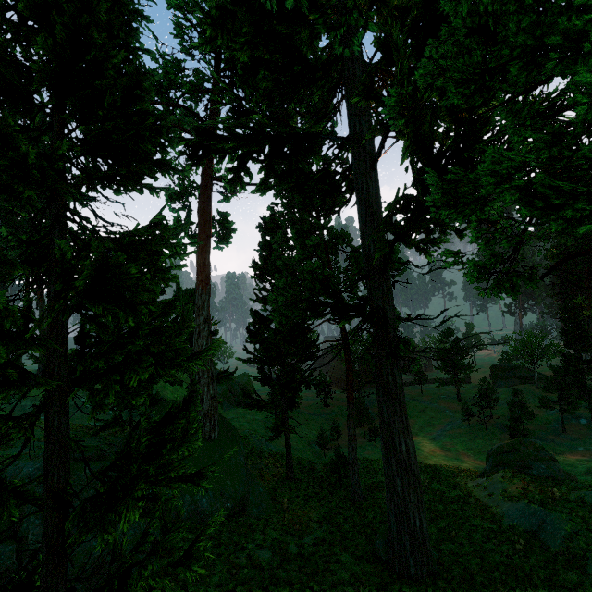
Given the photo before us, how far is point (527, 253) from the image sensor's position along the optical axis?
261 ft

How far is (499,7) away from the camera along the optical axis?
5.42 m

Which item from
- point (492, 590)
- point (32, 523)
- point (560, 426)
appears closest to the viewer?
point (32, 523)

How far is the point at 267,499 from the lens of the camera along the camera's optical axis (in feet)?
69.2

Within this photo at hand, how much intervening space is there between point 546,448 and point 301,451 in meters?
29.6

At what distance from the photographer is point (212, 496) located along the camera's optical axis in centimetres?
1800

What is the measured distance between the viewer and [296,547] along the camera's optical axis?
1559 cm

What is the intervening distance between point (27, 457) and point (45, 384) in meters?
15.8

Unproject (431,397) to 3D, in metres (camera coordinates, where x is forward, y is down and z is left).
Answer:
(59.00, 20.19, -27.01)

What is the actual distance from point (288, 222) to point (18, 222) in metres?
37.2

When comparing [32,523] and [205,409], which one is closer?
[32,523]

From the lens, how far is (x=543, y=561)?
1385cm

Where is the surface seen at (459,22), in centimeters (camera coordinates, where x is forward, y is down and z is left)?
(573, -529, -316)

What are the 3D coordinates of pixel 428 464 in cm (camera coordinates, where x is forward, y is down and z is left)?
(3191, 1820, -1431)

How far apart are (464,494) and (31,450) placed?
30.5 meters

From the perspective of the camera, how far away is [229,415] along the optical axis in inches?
1821

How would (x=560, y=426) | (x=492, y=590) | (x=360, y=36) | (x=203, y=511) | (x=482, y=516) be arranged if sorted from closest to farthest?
1. (x=360, y=36)
2. (x=492, y=590)
3. (x=203, y=511)
4. (x=482, y=516)
5. (x=560, y=426)

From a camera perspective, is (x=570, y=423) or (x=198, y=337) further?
(x=570, y=423)

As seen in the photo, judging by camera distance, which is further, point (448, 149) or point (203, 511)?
point (203, 511)

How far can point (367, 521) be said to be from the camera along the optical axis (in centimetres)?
1892

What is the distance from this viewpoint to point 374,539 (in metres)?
16.9

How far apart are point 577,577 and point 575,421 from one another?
130 ft

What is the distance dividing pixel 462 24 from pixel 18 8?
767 cm
